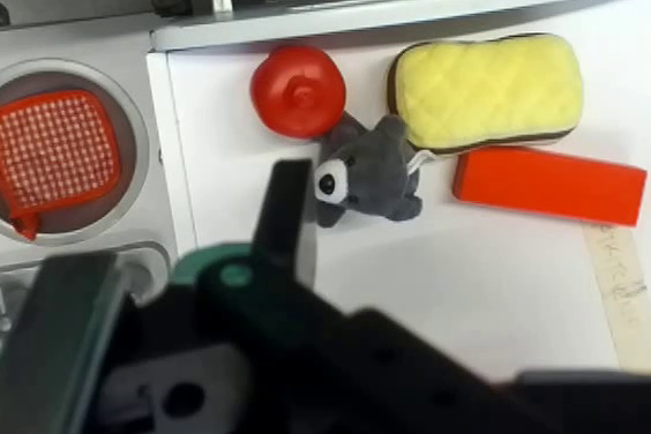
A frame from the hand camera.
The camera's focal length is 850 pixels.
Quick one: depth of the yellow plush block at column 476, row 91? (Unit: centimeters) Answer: Estimated at 36.0 cm.
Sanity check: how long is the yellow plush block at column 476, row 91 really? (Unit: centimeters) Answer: Around 8.5 cm, longest side.
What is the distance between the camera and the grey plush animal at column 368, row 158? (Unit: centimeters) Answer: It's about 35.3 cm away.
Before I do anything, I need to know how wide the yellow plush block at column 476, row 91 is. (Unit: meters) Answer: About 0.044 m.
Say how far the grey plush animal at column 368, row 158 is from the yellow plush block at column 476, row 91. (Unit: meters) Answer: About 0.054 m.
